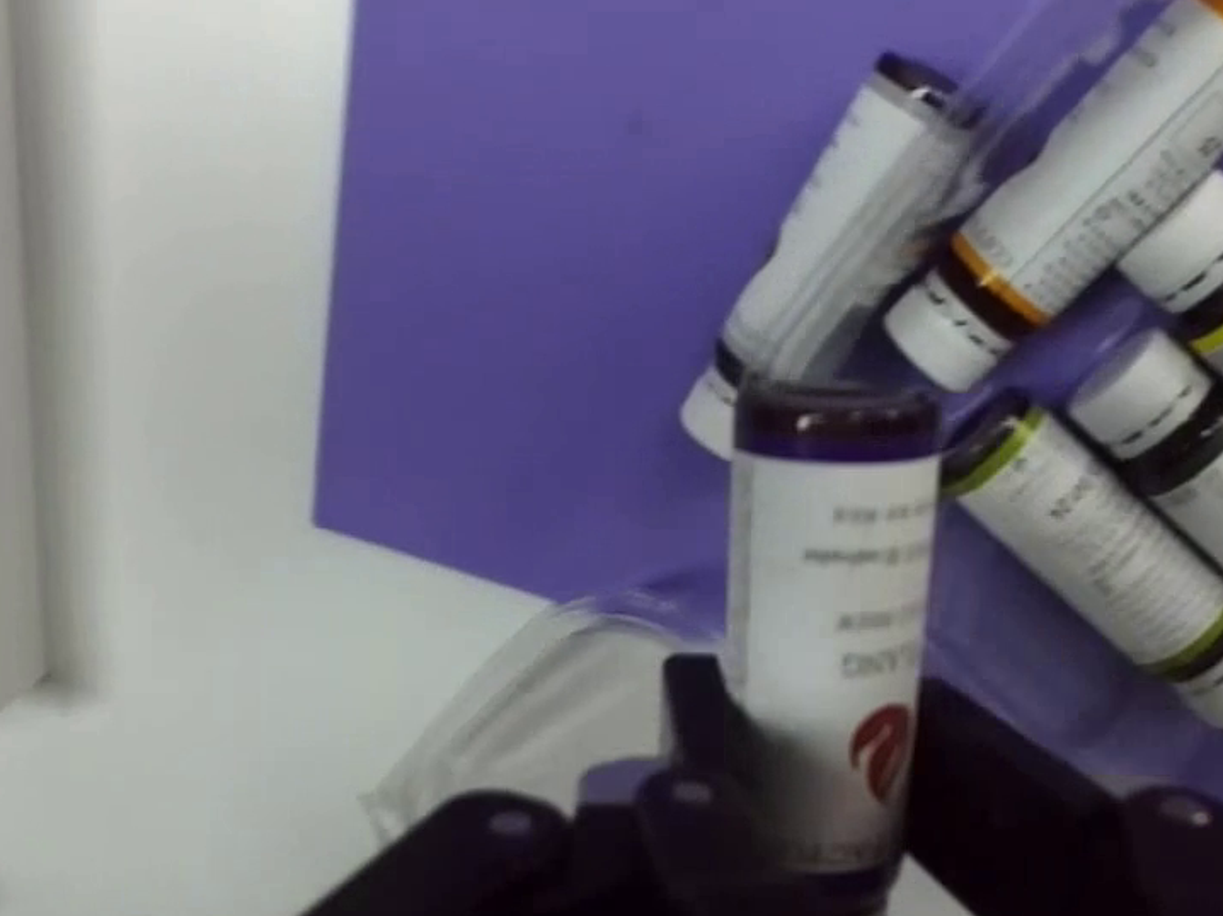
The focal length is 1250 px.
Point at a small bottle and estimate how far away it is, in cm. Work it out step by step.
Pixel: (1031, 484)
Edges: (1078, 612), (1161, 521)
Size in the image = sqrt((1161 - 1078)^2 + (612 - 521)^2) = 123 px
Real size ≈ 2.4 cm
Depth = focal length * real size / size in the image = 1250 * 2.4 / 123 = 24.4 cm
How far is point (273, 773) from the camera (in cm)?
36.2
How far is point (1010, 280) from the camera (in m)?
0.223
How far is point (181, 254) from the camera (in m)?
0.297
